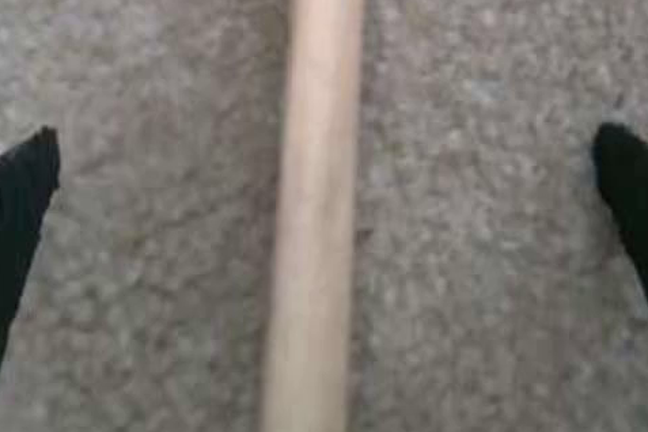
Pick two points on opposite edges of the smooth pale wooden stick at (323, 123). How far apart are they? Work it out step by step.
Real size ~ 1.3 cm
Edge pixels: (282, 122), (357, 125)
Apparent size = sqrt((357 - 282)**2 + (125 - 122)**2) = 75 px
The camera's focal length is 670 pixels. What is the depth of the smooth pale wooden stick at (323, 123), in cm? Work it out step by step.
Depth = focal length * real size / apparent size = 670 * 1.3 / 75 = 11.6 cm
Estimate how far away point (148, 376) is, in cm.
11.6
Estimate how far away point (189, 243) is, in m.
0.122
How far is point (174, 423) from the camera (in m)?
0.114
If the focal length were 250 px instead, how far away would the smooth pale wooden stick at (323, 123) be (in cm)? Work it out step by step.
Depth = focal length * real size / apparent size = 250 * 1.3 / 75 = 4.3 cm
